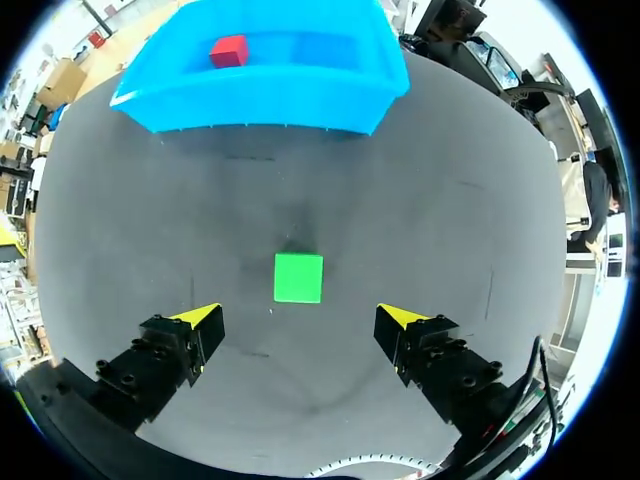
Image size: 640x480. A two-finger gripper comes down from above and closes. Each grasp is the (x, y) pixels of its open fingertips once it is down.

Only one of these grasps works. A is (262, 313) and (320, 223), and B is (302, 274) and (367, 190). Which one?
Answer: A

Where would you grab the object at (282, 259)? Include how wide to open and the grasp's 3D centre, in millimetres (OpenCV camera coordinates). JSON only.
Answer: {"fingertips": [[263, 273], [333, 274]], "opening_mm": 50, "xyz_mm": [-7, 28, 146]}

